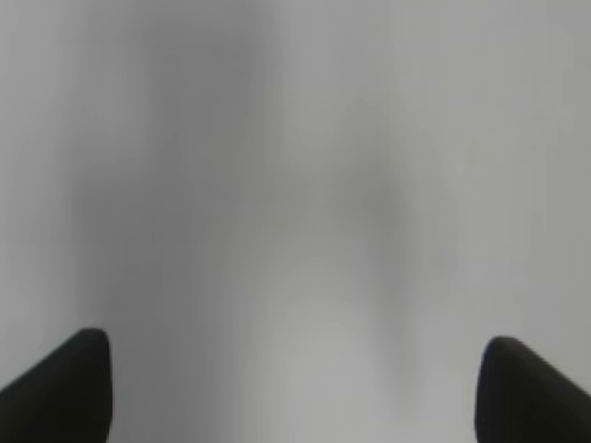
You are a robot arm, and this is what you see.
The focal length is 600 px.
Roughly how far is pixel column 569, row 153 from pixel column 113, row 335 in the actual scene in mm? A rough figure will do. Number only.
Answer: 198
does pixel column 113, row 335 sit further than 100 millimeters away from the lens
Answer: yep
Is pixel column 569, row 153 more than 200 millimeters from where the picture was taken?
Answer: yep
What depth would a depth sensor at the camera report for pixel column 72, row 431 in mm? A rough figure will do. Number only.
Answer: 101
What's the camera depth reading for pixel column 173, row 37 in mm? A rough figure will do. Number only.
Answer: 253
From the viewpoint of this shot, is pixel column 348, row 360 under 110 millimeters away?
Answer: nope
